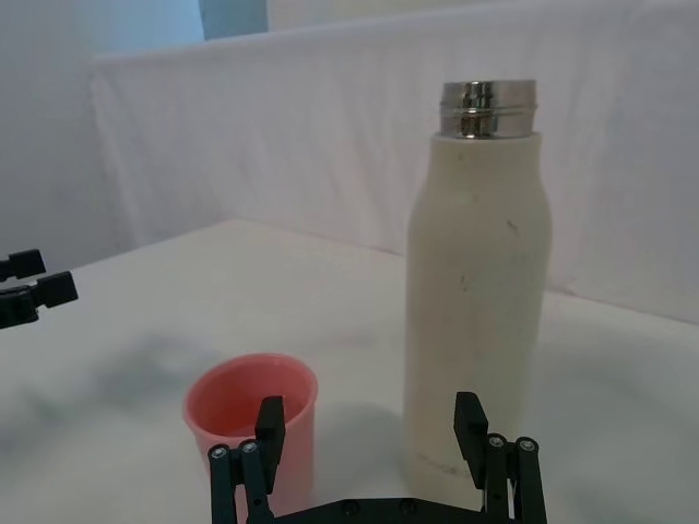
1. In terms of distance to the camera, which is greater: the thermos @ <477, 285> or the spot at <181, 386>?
spot at <181, 386>
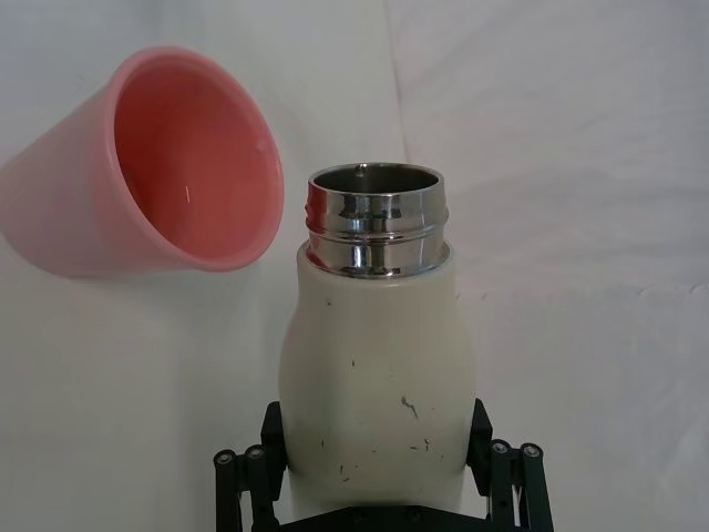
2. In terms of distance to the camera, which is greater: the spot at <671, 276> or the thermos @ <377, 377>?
spot at <671, 276>
